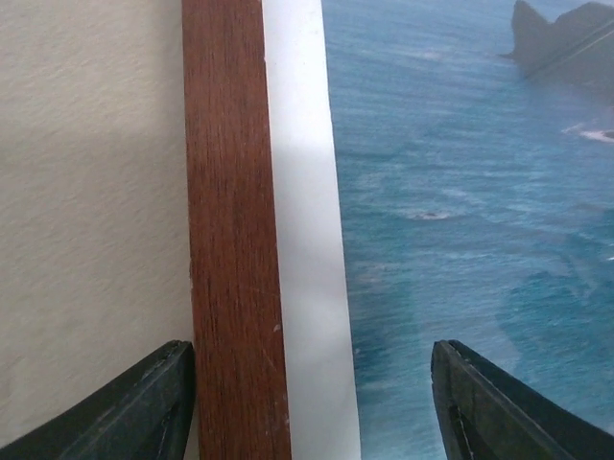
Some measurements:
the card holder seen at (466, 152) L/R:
no card holder visible
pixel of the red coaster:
red coaster not visible
